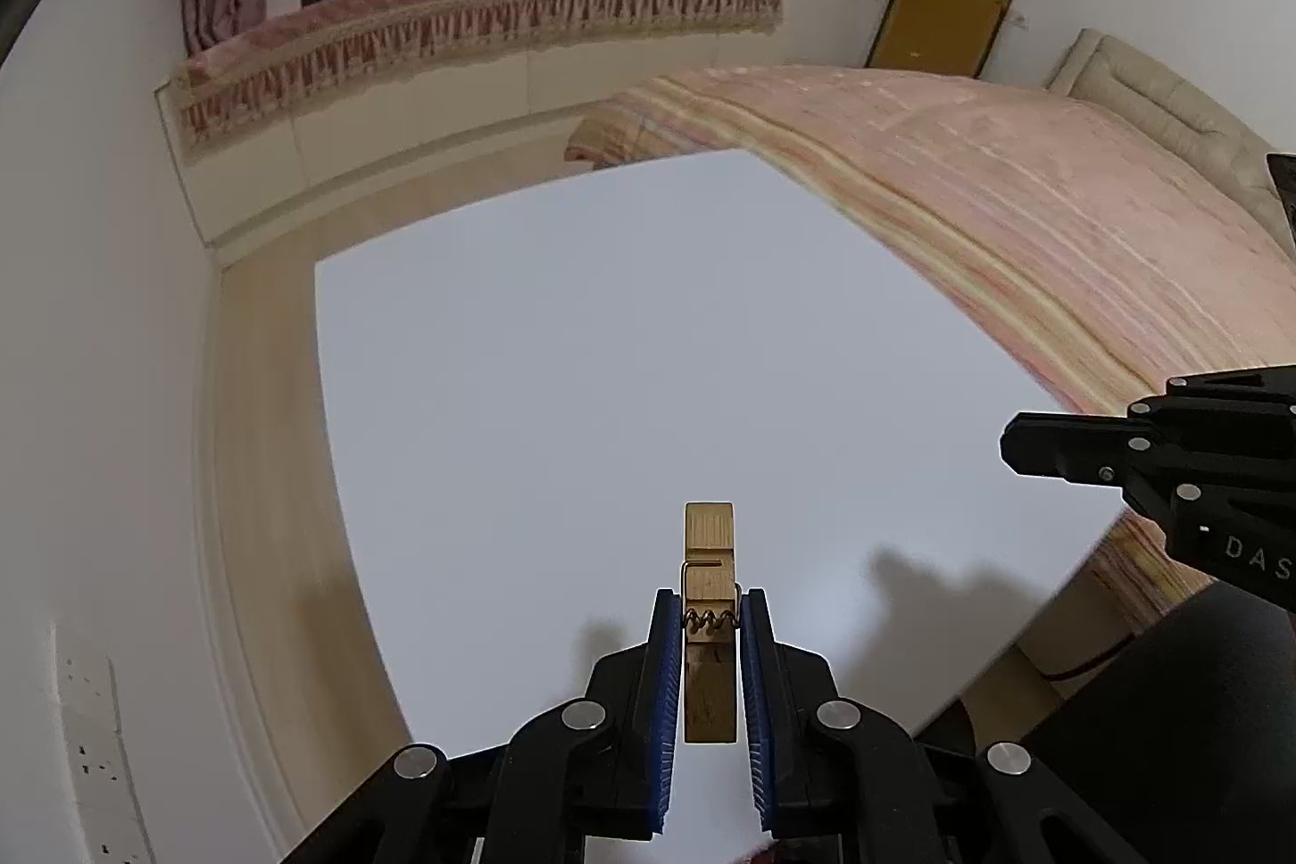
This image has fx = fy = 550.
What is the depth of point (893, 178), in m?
0.592
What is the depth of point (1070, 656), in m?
0.533
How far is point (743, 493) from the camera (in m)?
0.213
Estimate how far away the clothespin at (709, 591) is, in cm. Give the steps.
Actual size: about 5.8 cm
Edges: (709, 502), (709, 743)
Size in pixels = 743 - 502 = 241 px
Depth = focal length * actual size / size in pixels = 550 * 5.8 / 241 = 13.2 cm
